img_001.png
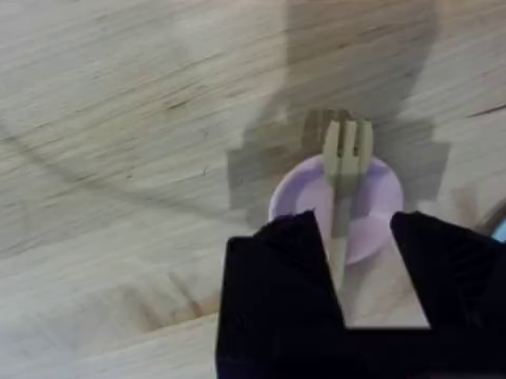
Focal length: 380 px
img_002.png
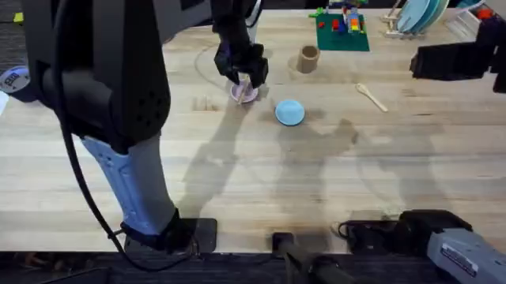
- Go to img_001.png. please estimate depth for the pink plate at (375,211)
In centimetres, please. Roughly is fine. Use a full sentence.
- The range from the camera to the pink plate at (375,211) is 23 centimeters.
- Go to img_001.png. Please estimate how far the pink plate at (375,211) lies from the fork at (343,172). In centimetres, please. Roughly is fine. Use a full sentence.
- The distance separating the pink plate at (375,211) and the fork at (343,172) is roughly 4 centimeters.
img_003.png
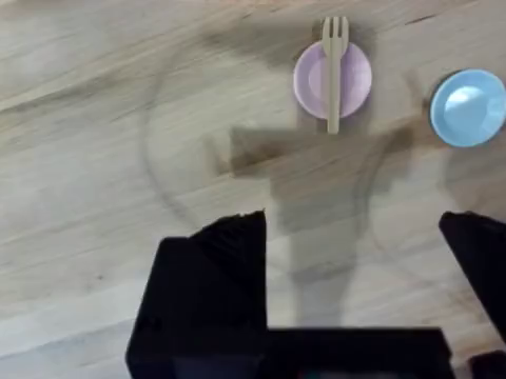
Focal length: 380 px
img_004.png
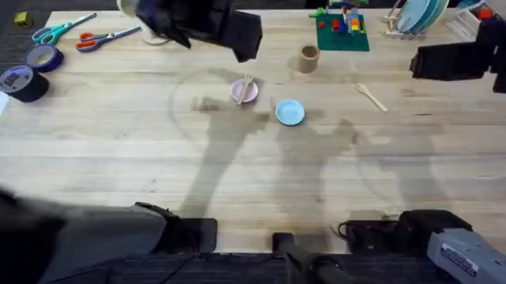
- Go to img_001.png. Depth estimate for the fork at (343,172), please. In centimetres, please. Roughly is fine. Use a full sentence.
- The distance from the camera to the fork at (343,172) is 20 centimeters.
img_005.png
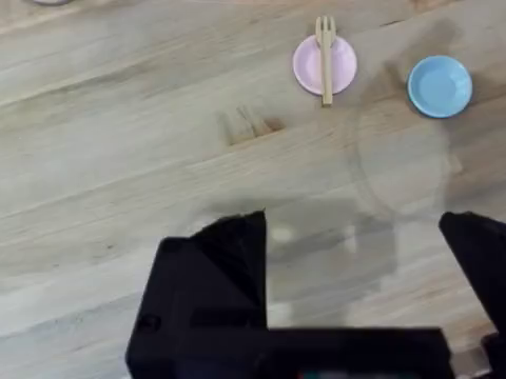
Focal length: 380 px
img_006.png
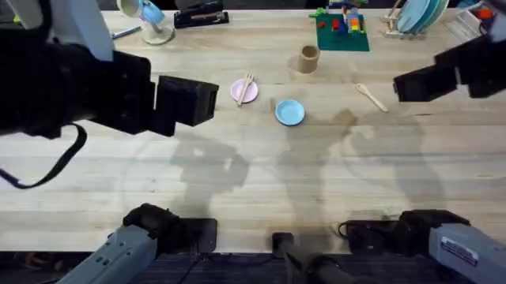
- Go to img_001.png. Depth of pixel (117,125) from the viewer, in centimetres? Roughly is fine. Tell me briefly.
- The image puts pixel (117,125) at a depth of 20 centimeters.
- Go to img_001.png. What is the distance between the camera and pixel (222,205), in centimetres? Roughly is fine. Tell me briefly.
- The scene depth at pixel (222,205) is 23 centimeters.
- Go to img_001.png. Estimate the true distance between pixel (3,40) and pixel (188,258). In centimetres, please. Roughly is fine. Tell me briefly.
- Between pixel (3,40) and pixel (188,258), the distance is 15 centimeters.
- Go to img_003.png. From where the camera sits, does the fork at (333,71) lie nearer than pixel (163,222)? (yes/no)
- yes
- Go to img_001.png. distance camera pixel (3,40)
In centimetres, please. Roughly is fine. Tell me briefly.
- The distance from the camera to pixel (3,40) is 18 centimeters.
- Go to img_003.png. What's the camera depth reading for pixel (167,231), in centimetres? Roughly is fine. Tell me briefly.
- Pixel (167,231) lies at roughly 45 centimeters from the camera.
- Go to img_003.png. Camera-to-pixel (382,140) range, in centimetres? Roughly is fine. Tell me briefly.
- Pixel (382,140) lies at roughly 41 centimeters from the camera.
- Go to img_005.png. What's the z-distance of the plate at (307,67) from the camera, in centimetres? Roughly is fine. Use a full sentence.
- The camera is separated from the plate at (307,67) by 48 centimeters.
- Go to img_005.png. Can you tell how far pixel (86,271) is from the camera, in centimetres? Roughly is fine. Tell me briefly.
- Judging by eye, pixel (86,271) is 48 centimeters from the camera.
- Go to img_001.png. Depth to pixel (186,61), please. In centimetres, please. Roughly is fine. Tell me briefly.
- Pixel (186,61) sits 19 centimeters from the camera.
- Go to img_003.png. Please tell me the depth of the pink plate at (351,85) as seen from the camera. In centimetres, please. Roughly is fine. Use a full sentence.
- The camera's distance to the pink plate at (351,85) comes out to 39 centimeters.
